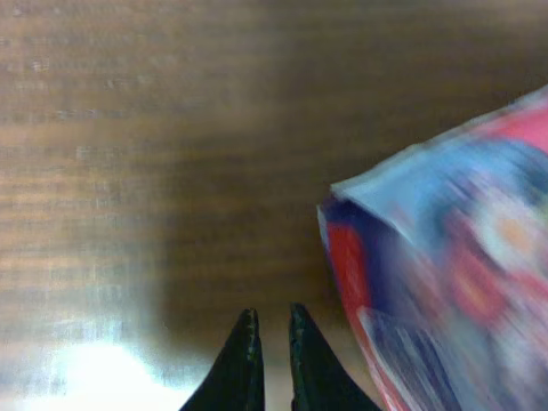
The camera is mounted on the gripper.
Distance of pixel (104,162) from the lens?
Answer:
112 mm.
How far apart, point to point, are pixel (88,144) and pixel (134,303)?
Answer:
50 mm.
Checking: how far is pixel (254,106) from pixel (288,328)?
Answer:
72 mm.
